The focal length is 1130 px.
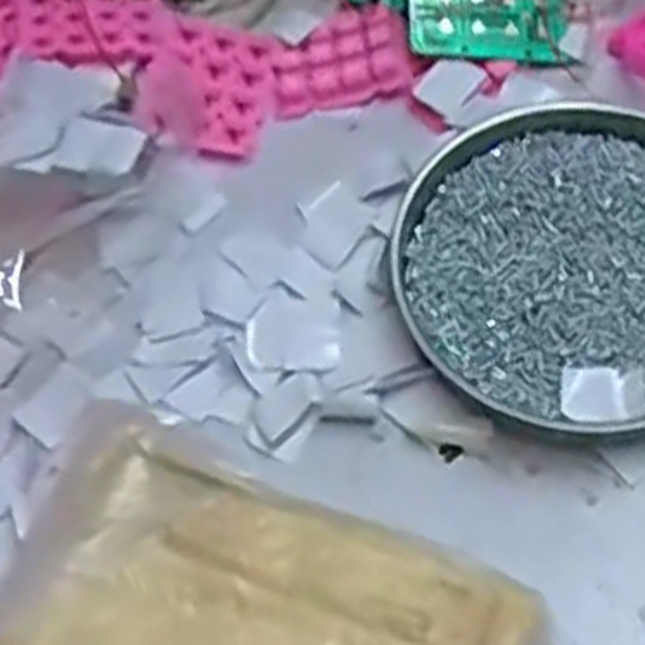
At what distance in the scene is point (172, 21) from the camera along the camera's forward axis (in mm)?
485

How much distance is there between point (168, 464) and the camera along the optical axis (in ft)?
1.251

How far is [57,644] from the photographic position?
35.9 centimetres

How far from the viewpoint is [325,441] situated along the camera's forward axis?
0.405 meters

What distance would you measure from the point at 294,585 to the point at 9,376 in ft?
0.468

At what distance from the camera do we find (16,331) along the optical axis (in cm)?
44.0

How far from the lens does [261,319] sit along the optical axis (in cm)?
42.7

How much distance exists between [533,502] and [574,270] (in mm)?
89

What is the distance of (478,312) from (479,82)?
0.348ft

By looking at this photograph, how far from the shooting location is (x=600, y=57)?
1.527 feet

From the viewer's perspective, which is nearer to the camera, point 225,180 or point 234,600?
point 234,600

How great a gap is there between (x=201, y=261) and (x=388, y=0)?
14.0cm

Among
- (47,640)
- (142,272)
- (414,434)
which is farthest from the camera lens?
(142,272)

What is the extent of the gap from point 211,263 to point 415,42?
0.407ft

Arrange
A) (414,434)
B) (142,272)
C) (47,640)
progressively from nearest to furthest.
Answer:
(47,640), (414,434), (142,272)

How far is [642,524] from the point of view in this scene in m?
0.375

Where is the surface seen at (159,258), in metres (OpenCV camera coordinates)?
(-0.064, -0.026, 0.453)

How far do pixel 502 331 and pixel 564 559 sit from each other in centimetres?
8.5

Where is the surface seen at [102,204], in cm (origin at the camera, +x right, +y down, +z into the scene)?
(-8.4, -4.5, 43.9)

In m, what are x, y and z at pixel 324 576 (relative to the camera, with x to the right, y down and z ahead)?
(0.001, 0.078, 0.358)

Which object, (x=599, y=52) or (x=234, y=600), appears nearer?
(x=234, y=600)

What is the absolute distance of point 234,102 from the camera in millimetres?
469
